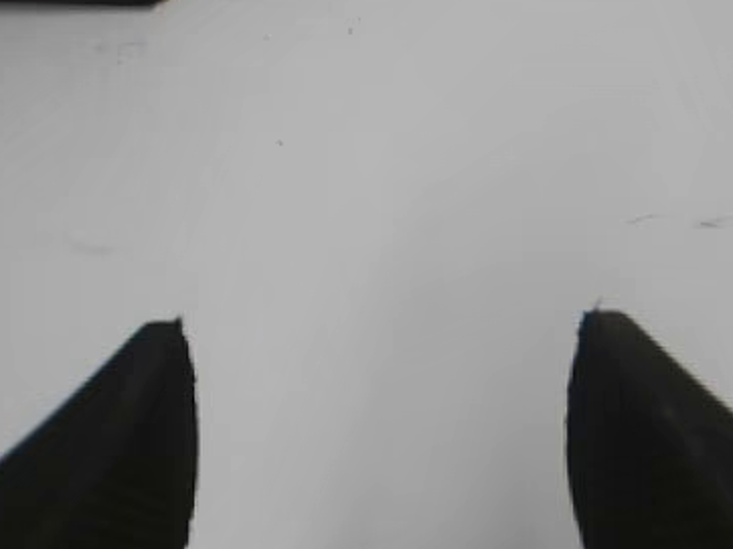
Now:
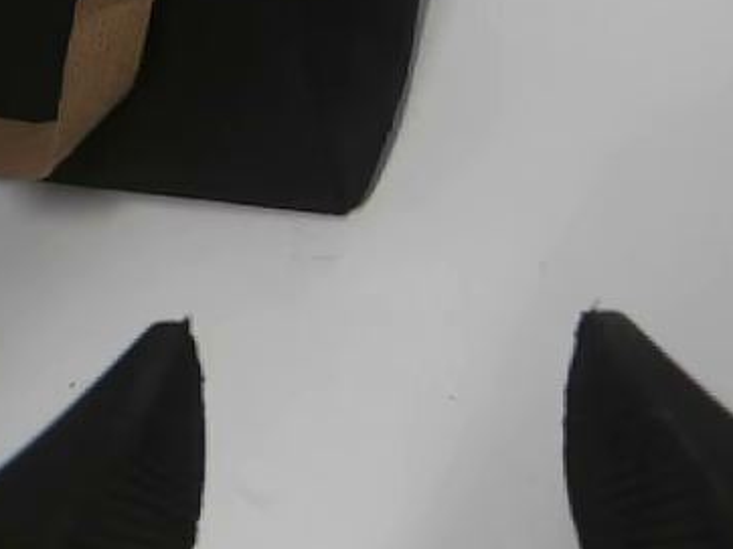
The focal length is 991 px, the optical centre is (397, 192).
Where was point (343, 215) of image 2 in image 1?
[147, 7]
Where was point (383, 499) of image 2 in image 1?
[218, 238]
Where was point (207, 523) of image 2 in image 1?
[36, 282]
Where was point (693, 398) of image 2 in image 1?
on the gripper
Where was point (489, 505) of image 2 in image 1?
[322, 229]
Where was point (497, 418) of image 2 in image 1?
[320, 159]
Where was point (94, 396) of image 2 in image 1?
on the gripper
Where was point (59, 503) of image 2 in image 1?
on the gripper
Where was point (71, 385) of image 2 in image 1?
out of view
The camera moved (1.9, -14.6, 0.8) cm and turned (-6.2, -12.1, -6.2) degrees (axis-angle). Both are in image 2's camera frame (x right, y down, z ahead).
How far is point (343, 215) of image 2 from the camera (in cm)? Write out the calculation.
Same point in image 1: (147, 7)
Lens distortion: small
Corrected for the turn = (147, 7) rotated by (6.2, 12.1, 6.2) degrees = (384, -115)
Disparity in y = -115 - 215 = -330 px
Pixels from centre = -115 - 192 = -307 px
Depth = (focal length * move down - pixels from centre * move ahead) / disparity = (991 * (-14.6) - (-307) * 0.8) / (-330) = (-14468.6 - (-245.6)) / (-330) = -14223 / (-330) = 43.1 cm
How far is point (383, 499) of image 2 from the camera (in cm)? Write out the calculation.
Same point in image 1: (218, 238)
Lens distortion: small
Corrected for the turn = (218, 238) rotated by (6.2, 12.1, 6.2) degrees = (431, 122)
Disparity in y = 122 - 499 = -377 px
Pixels from centre = 122 - 192 = -70 px
Depth = (focal length * move down - pixels from centre * move ahead) / disparity = (991 * (-14.6) - (-70) * 0.8) / (-377) = (-14468.6 - (-56)) / (-377) = -14412.6 / (-377) = 38.2 cm
